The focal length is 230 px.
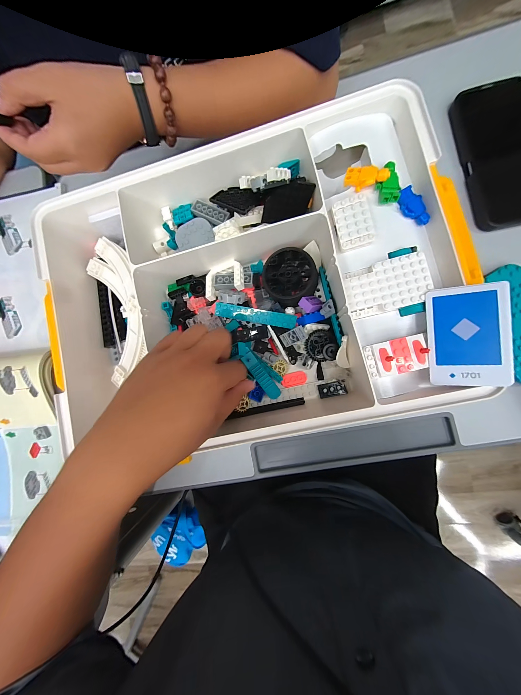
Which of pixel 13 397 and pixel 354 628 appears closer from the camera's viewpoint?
pixel 354 628

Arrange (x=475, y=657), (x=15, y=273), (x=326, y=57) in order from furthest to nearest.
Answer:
(x=15, y=273) → (x=326, y=57) → (x=475, y=657)

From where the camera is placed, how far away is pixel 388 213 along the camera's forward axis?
0.749ft

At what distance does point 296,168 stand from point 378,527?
1.503 feet

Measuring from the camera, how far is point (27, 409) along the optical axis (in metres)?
0.30

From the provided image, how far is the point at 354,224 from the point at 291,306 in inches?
4.00

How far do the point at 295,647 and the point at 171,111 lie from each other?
451mm

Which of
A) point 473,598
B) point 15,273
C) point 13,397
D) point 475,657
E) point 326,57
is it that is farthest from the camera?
point 15,273

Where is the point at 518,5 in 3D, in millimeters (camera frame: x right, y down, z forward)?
(920, -1220, 825)

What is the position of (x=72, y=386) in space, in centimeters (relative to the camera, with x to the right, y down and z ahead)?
(-20.3, 4.2, 24.9)

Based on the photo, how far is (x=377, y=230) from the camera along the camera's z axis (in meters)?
0.23

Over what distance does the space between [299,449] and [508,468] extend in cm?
100.0

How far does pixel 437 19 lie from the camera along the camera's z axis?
0.87 metres

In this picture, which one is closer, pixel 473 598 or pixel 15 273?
pixel 473 598

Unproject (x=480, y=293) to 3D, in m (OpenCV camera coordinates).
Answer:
(0.188, -0.046, 0.198)

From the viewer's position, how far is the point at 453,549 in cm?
78.2

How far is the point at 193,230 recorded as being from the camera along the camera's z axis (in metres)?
0.28

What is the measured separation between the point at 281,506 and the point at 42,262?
43.2cm

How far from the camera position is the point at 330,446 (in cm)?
31.2

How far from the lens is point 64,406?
243 mm

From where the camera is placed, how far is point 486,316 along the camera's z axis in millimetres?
195

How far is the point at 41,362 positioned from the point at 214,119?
1.152 ft

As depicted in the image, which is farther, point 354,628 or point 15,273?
point 15,273
